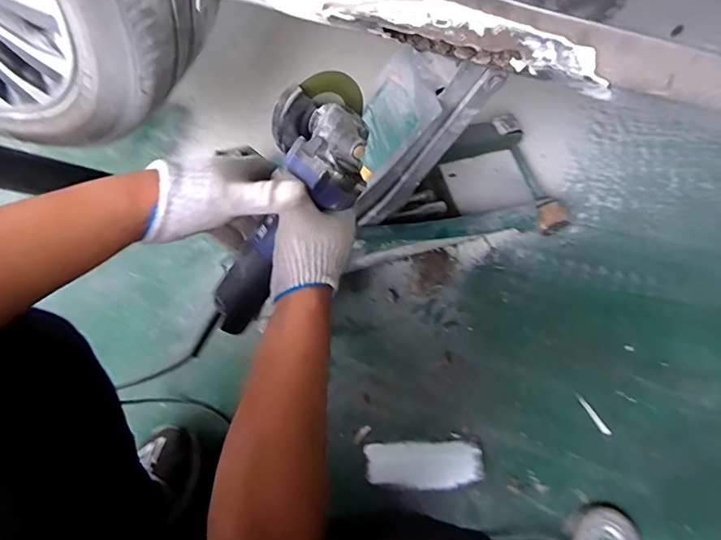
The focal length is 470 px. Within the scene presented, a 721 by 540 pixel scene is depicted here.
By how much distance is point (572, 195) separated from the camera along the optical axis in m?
0.925

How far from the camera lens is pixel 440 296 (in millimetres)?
849

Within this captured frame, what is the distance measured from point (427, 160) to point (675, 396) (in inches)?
22.83

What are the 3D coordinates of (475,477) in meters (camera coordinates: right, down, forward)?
(0.175, 0.313, 0.729)

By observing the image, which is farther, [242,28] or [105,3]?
[242,28]

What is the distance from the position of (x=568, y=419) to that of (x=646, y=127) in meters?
0.642

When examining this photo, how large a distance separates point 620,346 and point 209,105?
3.090 feet

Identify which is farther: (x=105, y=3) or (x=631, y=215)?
(x=631, y=215)

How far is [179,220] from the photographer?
40.9 centimetres

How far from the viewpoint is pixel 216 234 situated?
52.5 centimetres

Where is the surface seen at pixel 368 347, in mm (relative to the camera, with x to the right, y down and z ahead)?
(14, 132, 820)

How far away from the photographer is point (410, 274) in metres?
0.873

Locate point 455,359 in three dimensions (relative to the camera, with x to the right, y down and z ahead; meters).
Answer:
(0.163, 0.153, 0.815)

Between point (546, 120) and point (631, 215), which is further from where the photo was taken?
point (546, 120)

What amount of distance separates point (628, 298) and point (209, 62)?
3.080 ft

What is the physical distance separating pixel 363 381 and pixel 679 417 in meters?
0.519

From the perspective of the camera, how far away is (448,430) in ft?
2.537

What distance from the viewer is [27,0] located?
1.713 feet

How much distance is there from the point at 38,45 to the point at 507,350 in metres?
0.808

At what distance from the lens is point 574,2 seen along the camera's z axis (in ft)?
1.162

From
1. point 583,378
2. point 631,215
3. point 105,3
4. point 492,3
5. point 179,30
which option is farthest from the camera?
point 631,215

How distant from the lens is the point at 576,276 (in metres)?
0.858

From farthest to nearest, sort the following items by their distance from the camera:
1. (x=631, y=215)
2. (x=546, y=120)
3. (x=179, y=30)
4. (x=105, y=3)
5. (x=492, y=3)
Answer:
(x=546, y=120)
(x=631, y=215)
(x=179, y=30)
(x=105, y=3)
(x=492, y=3)
